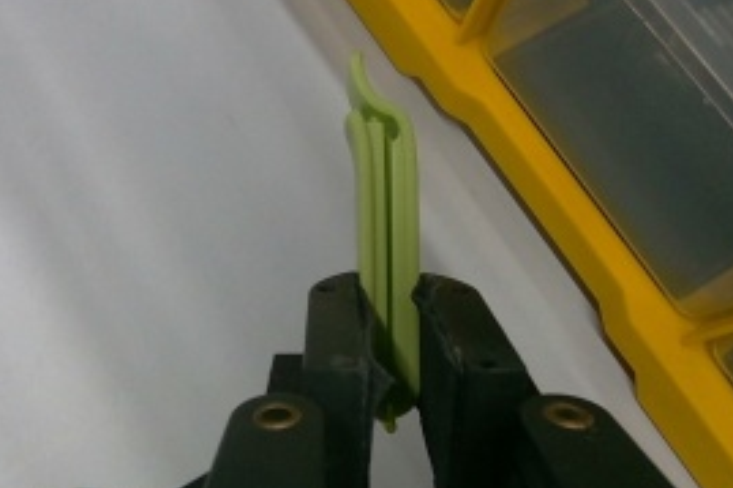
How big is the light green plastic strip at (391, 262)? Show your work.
Real span: about 4.2 cm
Edges: (378, 95), (400, 377)
Span in pixels = sqrt((400 - 378)^2 + (377 - 95)^2) = 283 px
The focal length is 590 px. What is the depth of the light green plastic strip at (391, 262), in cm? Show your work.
Distance = focal length * real span / span in pixels = 590 * 4.2 / 283 = 8.8 cm
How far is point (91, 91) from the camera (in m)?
0.205
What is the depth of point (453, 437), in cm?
7.6
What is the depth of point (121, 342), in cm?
18.0
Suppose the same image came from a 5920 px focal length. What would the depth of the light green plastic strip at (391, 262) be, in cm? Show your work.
Distance = focal length * real span / span in pixels = 5920 * 4.2 / 283 = 87.9 cm
